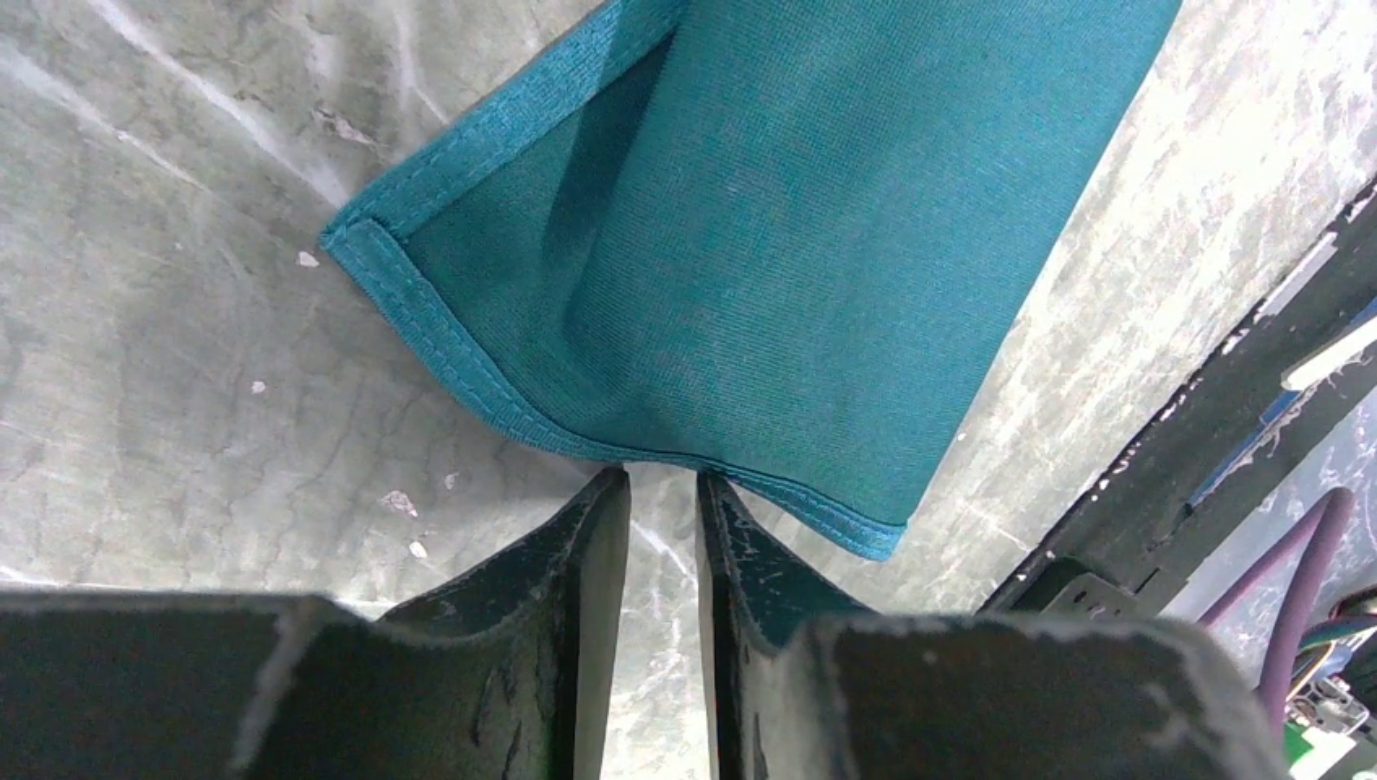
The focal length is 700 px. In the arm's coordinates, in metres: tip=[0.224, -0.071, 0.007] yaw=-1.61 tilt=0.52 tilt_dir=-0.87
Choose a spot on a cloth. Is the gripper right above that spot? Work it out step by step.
Cloth: pixel (700, 259)
Going straight down, the gripper lands at: (649, 462)
Error right in the image ≈ 0.001 m
Error up in the image ≈ 0.055 m
Image right, in the arm's axes = (cos(yaw), sin(yaw)) = (cos(-1.61), sin(-1.61)) = (-0.039, -0.999)
Image up, in the arm's axes = (-sin(yaw), cos(yaw)) = (0.999, -0.039)
Move = error right × image right + error up × image up = 0.001 × (-0.039, -0.999) + 0.055 × (0.999, -0.039) = (0.055, -0.003) m
New position = tip + move = (0.224, -0.071) + (0.055, -0.003) = (0.279, -0.074) m
Distance to move = √(0.055² + (-0.003)²) = 0.055 m
Lined up (within 0.02 m)? 0.055 ≥ 0.02, so no
